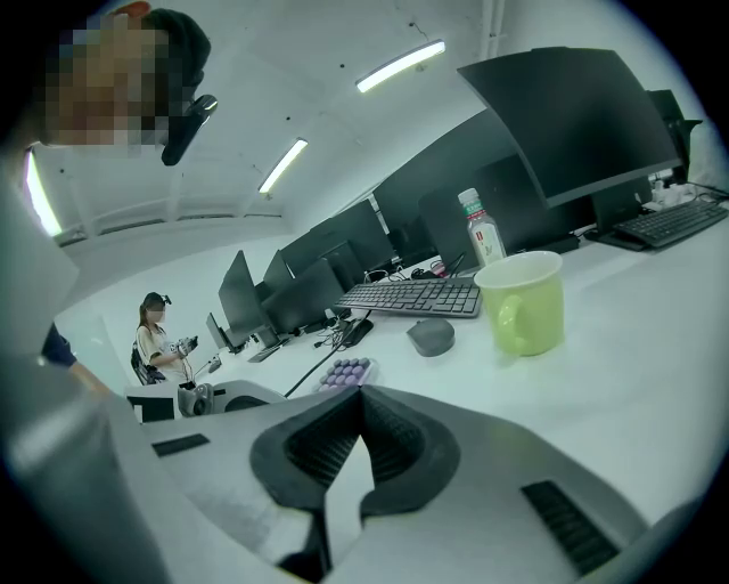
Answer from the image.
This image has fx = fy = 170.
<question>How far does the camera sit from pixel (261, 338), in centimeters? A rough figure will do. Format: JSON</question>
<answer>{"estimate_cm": 85}</answer>
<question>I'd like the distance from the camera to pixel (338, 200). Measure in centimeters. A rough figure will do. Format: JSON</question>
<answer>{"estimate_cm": 328}</answer>
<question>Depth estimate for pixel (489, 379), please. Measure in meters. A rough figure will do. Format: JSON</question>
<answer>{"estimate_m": 0.15}</answer>
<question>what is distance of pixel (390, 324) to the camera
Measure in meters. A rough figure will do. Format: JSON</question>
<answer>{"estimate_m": 0.41}</answer>
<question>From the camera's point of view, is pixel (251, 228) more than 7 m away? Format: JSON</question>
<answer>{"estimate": false}</answer>
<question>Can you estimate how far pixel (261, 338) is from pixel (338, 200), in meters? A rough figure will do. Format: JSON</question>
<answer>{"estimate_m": 3.29}</answer>
